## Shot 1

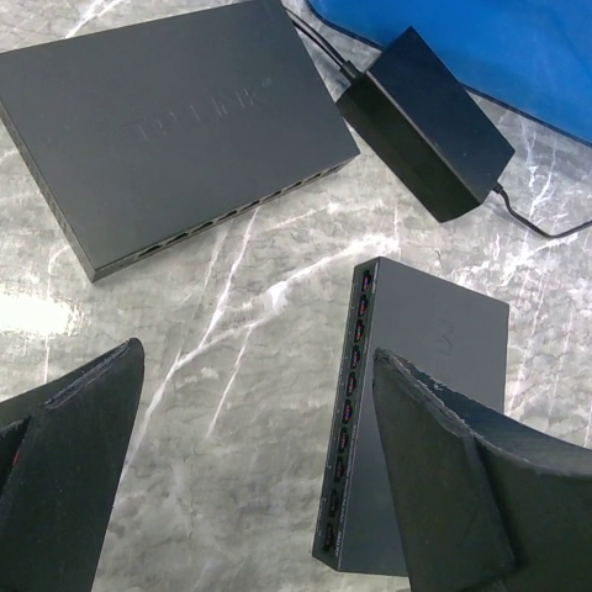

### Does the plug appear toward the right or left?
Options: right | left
right

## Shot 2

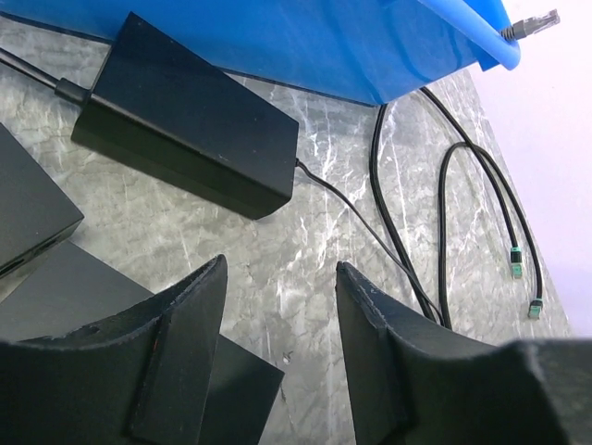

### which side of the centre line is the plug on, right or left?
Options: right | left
right

